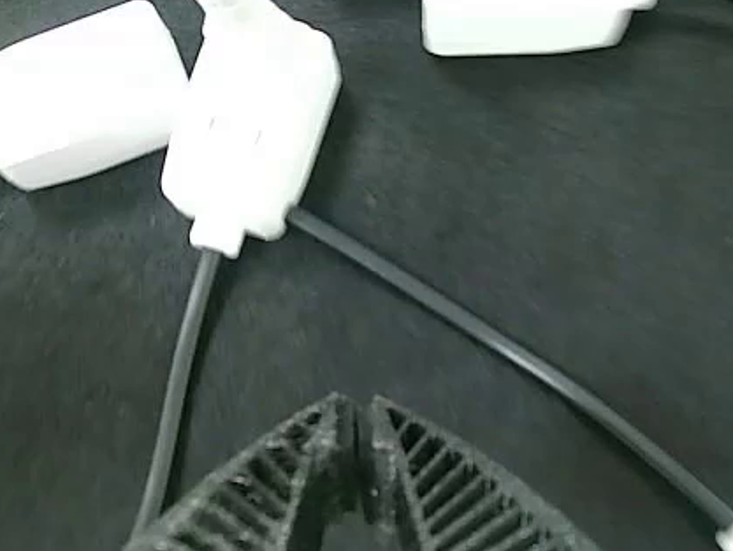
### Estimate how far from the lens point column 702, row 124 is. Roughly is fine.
~200 millimetres

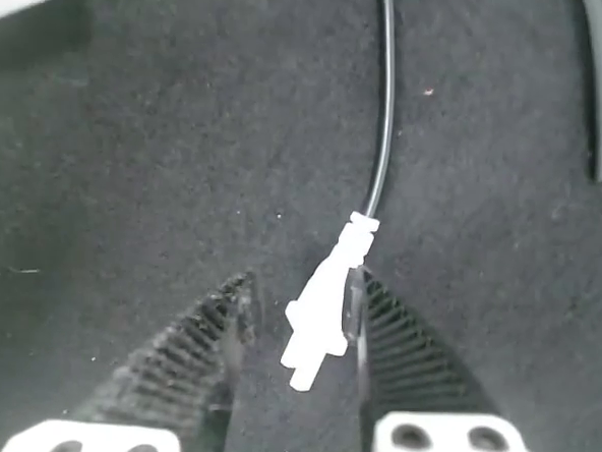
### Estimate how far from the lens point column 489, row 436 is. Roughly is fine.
~77 millimetres

